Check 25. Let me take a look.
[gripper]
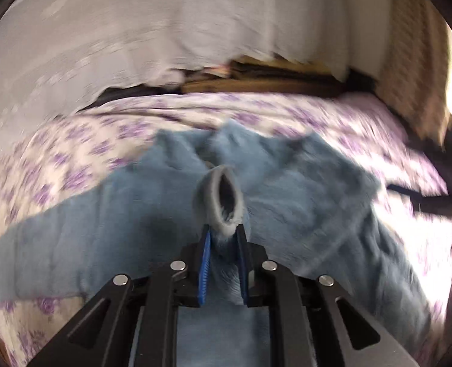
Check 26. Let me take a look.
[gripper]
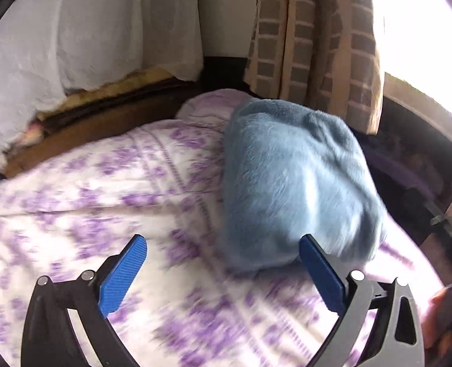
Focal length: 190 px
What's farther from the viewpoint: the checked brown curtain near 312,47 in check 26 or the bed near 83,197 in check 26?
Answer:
The checked brown curtain is the farther one.
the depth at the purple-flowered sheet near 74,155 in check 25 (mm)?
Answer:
Maybe 272 millimeters.
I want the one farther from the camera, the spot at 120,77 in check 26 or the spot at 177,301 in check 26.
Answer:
I'd go with the spot at 120,77 in check 26.
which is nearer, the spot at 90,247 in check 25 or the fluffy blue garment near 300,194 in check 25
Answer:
That would be the spot at 90,247 in check 25.
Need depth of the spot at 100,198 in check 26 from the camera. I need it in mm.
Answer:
That's 192 millimeters.
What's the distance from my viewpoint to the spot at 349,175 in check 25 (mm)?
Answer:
I'd say 221 millimeters.
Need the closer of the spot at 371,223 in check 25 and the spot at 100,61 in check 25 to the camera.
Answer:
The spot at 371,223 in check 25 is the nearer one.
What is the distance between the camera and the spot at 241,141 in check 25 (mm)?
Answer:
I'd estimate 287 millimeters.
